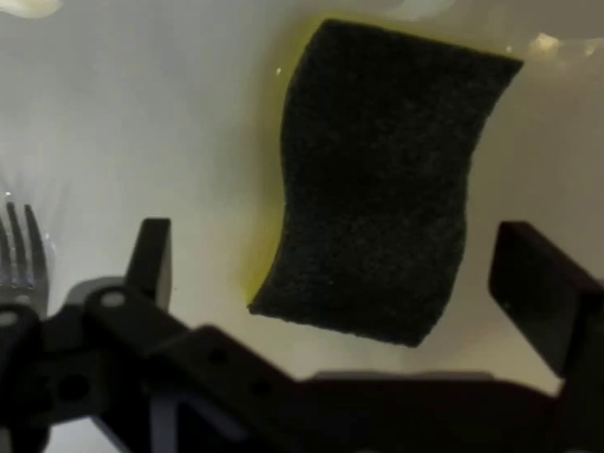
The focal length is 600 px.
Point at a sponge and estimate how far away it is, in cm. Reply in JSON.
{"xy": [393, 91], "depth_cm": 20.5}
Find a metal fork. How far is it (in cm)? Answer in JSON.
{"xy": [15, 274], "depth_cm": 24.1}
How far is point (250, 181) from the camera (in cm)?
23.6
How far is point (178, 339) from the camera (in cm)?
9.6
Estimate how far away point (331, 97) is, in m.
0.205
